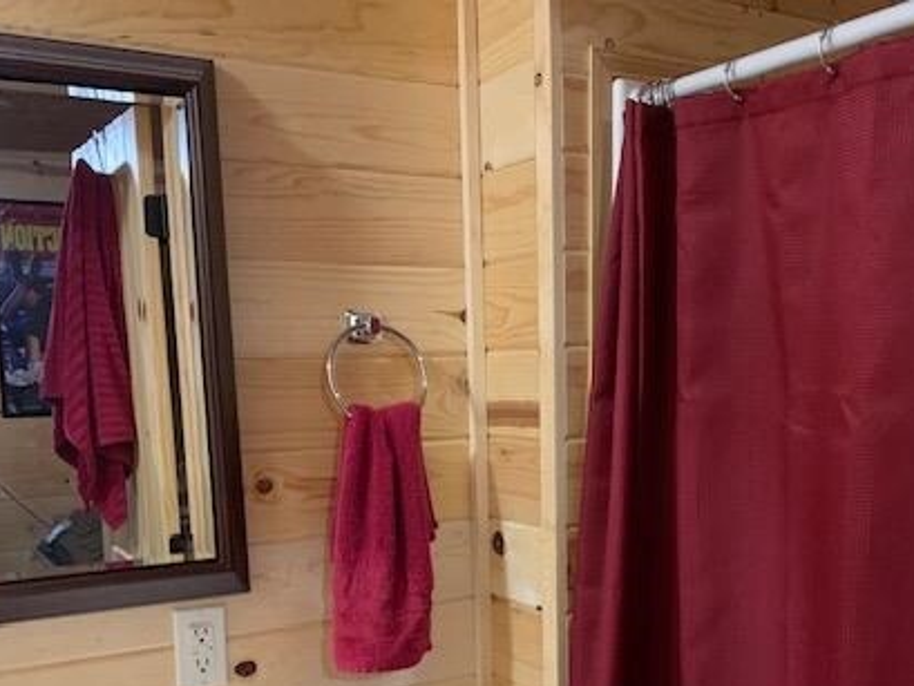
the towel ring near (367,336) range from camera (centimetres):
242
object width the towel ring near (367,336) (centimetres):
16
